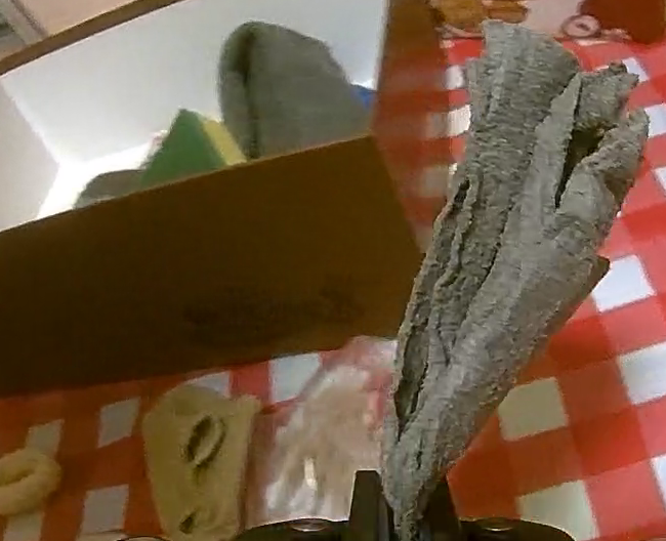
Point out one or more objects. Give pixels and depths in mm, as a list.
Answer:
- cardboard box [155,264]: 342 mm
- grey cloth [508,234]: 103 mm

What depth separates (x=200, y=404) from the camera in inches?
14.18

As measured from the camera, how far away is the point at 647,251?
34.5 centimetres

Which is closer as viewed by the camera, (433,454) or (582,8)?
(433,454)

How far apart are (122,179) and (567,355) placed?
319mm

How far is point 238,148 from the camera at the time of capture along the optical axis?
1.389 feet

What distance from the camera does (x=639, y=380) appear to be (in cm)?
30.0

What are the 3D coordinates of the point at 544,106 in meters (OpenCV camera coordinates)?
(0.030, -0.024, 0.105)

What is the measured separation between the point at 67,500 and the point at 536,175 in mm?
348

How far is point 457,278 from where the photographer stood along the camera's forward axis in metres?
0.107

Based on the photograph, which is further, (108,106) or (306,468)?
(108,106)

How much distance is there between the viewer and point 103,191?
505 millimetres

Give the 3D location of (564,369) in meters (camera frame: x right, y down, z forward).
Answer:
(0.100, 0.043, 0.320)

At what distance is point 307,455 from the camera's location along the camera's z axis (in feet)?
0.999

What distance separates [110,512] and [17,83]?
364mm

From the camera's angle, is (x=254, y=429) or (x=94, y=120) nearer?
(x=254, y=429)

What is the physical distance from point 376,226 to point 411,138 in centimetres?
5.6

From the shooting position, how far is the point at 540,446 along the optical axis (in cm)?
29.9
